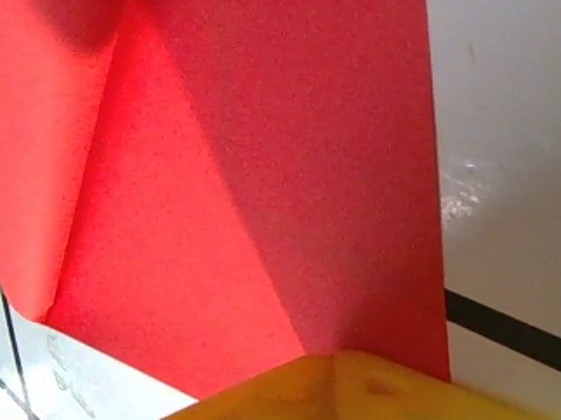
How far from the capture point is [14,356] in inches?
8.06

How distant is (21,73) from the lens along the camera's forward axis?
9.8 centimetres

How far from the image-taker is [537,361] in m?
0.07

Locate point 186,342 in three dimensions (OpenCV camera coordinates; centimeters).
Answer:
(-1.6, 2.3, 12.4)

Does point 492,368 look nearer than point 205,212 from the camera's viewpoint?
Yes

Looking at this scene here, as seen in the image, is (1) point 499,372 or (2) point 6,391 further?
(2) point 6,391

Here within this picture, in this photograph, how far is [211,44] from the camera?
8.9cm

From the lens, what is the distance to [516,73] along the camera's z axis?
6.2cm

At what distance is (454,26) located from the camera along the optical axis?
64 mm

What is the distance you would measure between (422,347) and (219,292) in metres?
0.04

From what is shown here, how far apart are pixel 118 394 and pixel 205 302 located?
5.5cm

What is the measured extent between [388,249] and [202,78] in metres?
0.04

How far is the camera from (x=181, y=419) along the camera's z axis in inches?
3.00

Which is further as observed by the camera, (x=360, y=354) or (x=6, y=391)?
(x=6, y=391)

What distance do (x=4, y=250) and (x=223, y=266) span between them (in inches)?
2.07

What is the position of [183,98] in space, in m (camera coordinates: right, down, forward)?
(-0.014, -0.016, 0.098)

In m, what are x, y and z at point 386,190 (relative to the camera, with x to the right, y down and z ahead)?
(0.012, -0.002, 0.078)

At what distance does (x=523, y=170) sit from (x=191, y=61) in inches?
1.91

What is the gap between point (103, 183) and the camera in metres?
0.12

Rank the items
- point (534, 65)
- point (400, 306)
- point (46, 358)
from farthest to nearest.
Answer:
point (46, 358)
point (400, 306)
point (534, 65)

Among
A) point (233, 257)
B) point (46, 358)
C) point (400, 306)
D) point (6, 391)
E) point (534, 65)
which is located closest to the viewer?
point (534, 65)

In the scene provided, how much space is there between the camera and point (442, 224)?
7.4cm

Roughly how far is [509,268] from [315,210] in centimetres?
2.6
